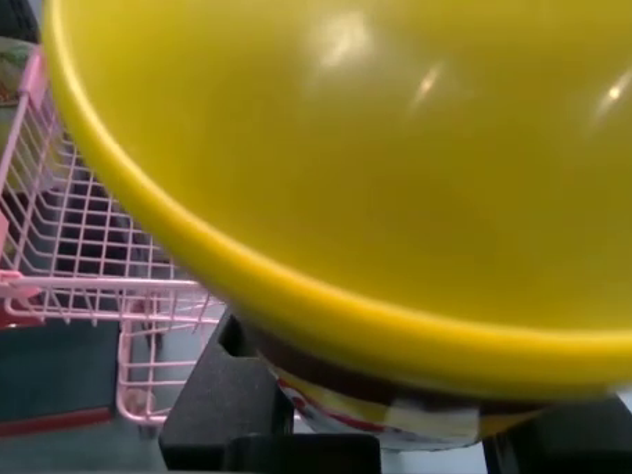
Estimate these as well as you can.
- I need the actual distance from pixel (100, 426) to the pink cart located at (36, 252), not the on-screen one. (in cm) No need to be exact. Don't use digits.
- sixty-three centimetres
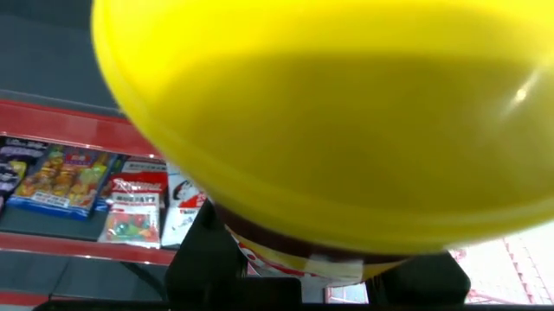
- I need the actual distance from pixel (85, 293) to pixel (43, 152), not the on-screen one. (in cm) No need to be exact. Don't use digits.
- forty-seven centimetres
